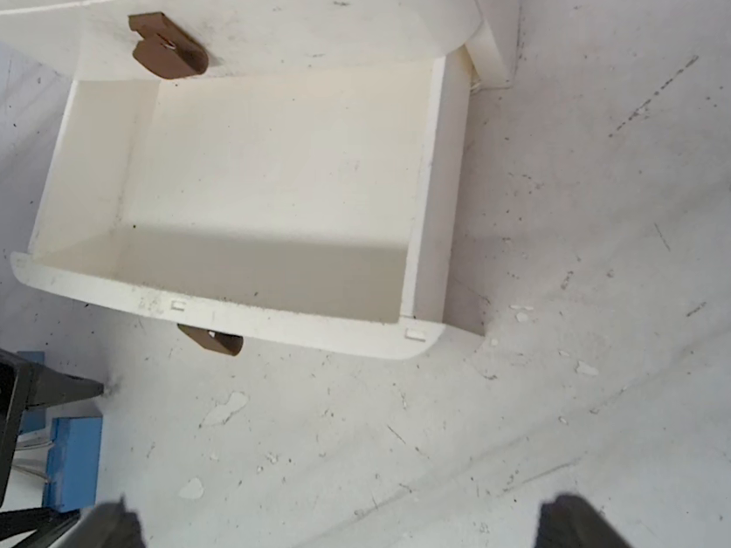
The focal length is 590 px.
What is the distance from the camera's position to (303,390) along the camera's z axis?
13.60 inches

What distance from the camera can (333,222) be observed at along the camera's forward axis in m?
0.35

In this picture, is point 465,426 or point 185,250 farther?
point 185,250

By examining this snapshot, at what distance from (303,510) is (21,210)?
1.063 feet

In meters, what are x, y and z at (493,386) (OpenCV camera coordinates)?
(0.063, 0.050, 0.308)

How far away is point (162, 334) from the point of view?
388 mm

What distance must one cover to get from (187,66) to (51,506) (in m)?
0.28

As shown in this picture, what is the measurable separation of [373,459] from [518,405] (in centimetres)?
8.1

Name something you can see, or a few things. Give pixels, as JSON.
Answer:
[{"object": "bottom drawer", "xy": [421, 192]}]

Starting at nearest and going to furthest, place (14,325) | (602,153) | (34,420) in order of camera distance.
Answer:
(602,153) < (34,420) < (14,325)

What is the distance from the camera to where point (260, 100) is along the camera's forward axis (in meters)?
0.38

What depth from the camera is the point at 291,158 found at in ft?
1.21

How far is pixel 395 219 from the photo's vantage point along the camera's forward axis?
13.31 inches

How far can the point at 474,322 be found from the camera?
1.034 feet

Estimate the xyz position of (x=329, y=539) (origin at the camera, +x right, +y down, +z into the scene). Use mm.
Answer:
(-20, 128, 327)

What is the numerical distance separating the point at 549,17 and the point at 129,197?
0.995 feet

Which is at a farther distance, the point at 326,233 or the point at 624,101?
the point at 326,233

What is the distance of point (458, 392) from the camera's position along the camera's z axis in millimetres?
313
